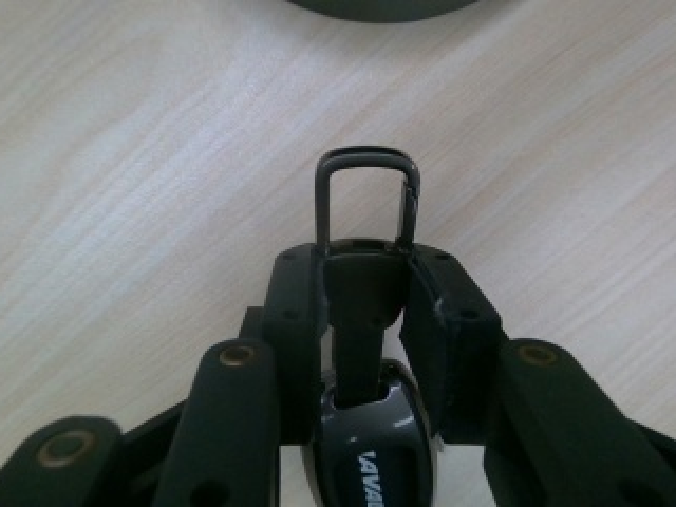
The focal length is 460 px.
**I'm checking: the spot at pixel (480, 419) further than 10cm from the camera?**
no

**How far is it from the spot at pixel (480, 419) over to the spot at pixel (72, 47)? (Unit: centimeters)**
15.4cm

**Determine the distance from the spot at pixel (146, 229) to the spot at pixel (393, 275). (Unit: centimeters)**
8.7cm

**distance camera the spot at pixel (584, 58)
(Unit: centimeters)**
15.8cm

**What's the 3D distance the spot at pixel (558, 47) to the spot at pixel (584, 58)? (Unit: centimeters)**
1.0cm

